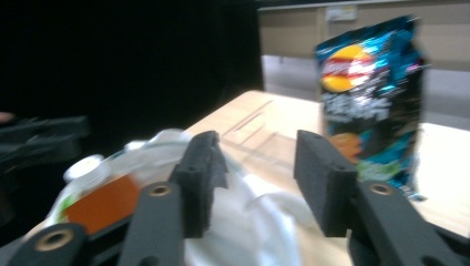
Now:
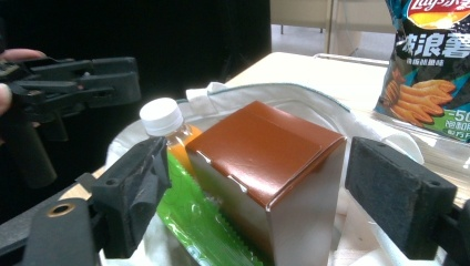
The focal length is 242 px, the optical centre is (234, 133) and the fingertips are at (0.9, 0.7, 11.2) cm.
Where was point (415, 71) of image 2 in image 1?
[332, 125]
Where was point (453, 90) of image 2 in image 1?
[362, 143]
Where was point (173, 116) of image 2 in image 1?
[95, 173]
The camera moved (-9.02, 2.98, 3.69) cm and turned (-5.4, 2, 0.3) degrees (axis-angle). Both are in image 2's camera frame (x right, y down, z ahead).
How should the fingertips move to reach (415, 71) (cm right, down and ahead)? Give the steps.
Same point in image 1: (332, 125)
Lens distortion: small
With the camera's turn undone = (332, 125) rotated by (5.4, -2, -0.3) degrees = (323, 102)
Parallax in x = 323 - 415 = -92 px
Pixels from centre = 323 - 234 = 89 px
Depth = (focal length * move right - pixels from centre * move ahead) / parallax = (242 * (-9.02) - 89 * 3.69) / (-92) = (-2182.84 - 328.41) / (-92) = -2511.25 / (-92) = 27.3 cm
Right of the camera: about 20.6 cm
Down from the camera: about -7.1 cm
Offset = (right, down, depth) - fingertips = (20.6, -7.1, 27.3) - (0.9, 0.7, 11.2) = (19.7, -7.8, 16.1) cm
Between the fingers? no
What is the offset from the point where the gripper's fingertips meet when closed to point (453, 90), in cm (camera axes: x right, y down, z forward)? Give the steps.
Same point in image 1: (362, 143)
Lens distortion: small
With the camera's turn undone = (362, 143) rotated by (5.4, -2, -0.3) degrees = (351, 120)
Parallax in x = 351 - 453 = -102 px
Pixels from centre = 351 - 234 = 117 px
Depth = (focal length * move right - pixels from centre * move ahead) / parallax = (242 * (-9.02) - 117 * 3.69) / (-102) = (-2182.84 - 431.73) / (-102) = -2614.57 / (-102) = 25.6 cm
Right of the camera: about 23.4 cm
Down from the camera: about -4.6 cm
Offset = (right, down, depth) - fingertips = (23.4, -4.6, 25.6) - (0.9, 0.7, 11.2) = (22.5, -5.3, 14.4) cm
Between the fingers? no
